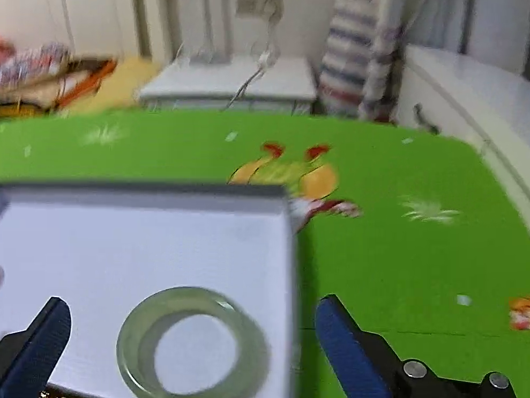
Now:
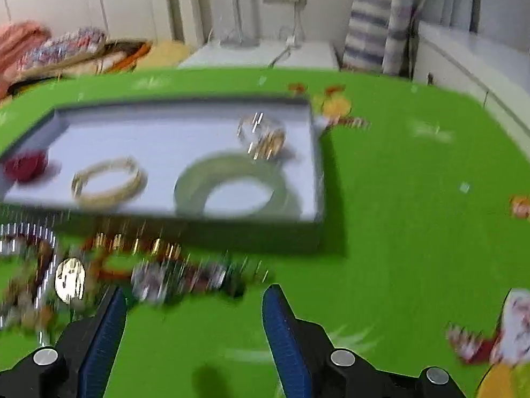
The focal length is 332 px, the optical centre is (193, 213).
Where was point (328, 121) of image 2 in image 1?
[309, 205]
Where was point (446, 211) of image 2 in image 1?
[438, 341]
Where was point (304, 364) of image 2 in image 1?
on the gripper
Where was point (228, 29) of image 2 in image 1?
[198, 46]
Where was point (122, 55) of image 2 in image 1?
[86, 74]
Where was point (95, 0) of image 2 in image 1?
[60, 13]
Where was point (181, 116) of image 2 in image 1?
[132, 203]
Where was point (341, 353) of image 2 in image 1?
on the gripper
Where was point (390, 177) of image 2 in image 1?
[379, 299]
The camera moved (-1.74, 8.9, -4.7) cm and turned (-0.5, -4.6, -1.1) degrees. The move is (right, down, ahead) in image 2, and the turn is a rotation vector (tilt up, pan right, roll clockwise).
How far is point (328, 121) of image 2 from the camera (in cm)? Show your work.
In image 1: (309, 205)
Lens distortion: too large to triangulate
Estimated depth: about 31.2 cm
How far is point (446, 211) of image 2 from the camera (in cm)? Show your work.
In image 1: (438, 341)
Lens distortion: too large to triangulate
Estimated depth: about 19.8 cm
